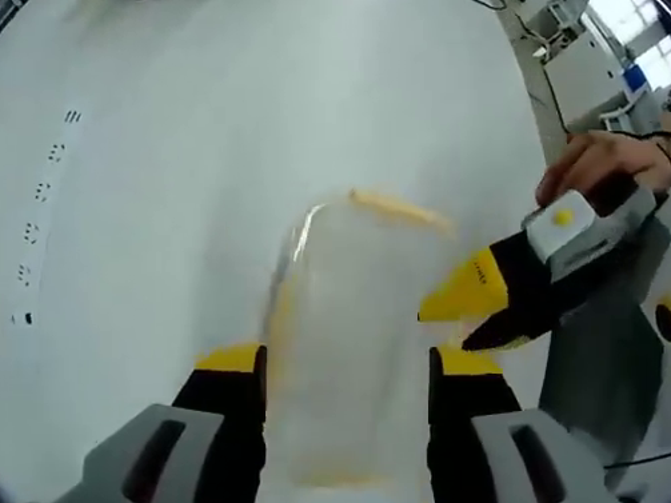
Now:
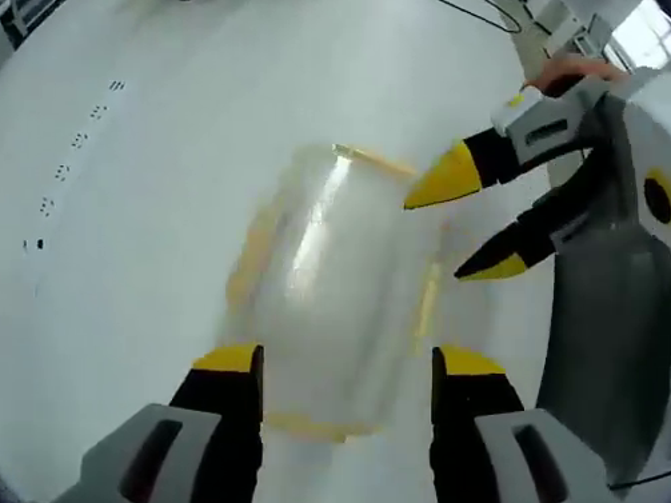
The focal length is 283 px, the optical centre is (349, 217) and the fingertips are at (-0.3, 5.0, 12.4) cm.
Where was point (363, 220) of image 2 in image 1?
[370, 268]
